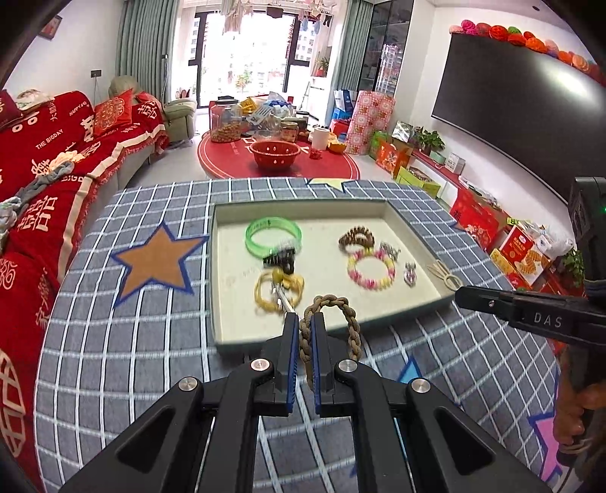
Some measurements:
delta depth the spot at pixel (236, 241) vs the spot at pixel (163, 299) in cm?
8.2 cm.
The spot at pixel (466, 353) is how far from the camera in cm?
22.4 cm.
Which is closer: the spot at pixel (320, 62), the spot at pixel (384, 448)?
The spot at pixel (384, 448).
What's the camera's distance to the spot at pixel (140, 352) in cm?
17.6 cm.
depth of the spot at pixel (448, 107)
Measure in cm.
156.7 cm.
